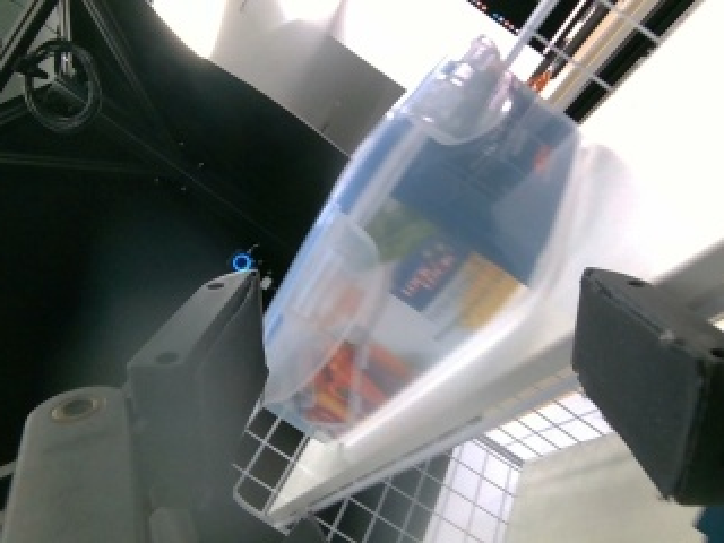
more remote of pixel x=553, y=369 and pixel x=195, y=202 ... Pixel x=195, y=202
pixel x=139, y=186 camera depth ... 159 centimetres
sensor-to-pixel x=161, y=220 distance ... 160 centimetres
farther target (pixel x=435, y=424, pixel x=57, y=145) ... Pixel x=57, y=145
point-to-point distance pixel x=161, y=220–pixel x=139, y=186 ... 13 centimetres
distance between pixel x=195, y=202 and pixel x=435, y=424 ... 162 centimetres
